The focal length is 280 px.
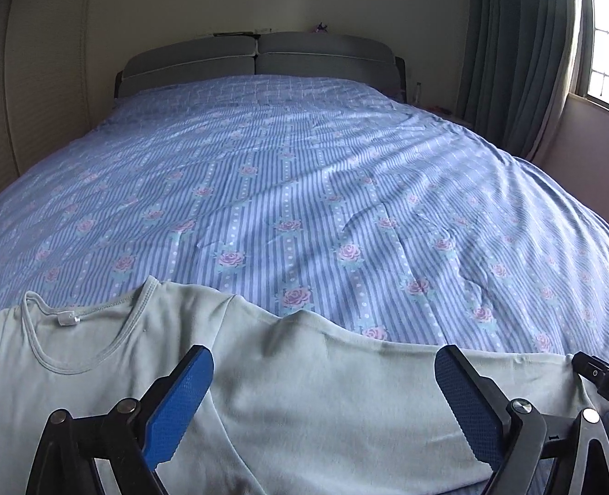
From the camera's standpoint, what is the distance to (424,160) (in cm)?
46.3

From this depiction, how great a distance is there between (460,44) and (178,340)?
2549 mm

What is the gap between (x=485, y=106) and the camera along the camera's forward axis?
1474 mm

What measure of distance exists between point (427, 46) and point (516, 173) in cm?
181.5

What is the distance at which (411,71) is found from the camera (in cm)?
174.4

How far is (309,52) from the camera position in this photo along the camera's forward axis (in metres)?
1.430

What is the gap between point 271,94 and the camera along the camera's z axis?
107.6 cm

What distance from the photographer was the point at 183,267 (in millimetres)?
223

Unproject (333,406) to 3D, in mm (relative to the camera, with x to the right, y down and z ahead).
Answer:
(16, 90, 143)

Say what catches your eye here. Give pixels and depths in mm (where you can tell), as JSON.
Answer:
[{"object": "curtain", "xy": [515, 49]}, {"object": "small pale green long-sleeved shirt", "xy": [309, 398], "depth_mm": 146}, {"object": "grey headboard", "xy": [258, 58], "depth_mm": 1424}, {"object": "pale wardrobe wall", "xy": [29, 95]}]

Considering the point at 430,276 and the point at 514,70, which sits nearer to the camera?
the point at 430,276

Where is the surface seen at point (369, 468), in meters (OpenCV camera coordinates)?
(0.033, 0.117, 0.114)

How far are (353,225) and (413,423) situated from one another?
7.53 inches

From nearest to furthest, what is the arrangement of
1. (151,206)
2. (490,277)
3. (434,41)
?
(490,277) < (151,206) < (434,41)

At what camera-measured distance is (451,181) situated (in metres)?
0.390

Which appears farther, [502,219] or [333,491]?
[502,219]

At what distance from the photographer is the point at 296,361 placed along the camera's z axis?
164 millimetres

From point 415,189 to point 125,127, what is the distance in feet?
3.320
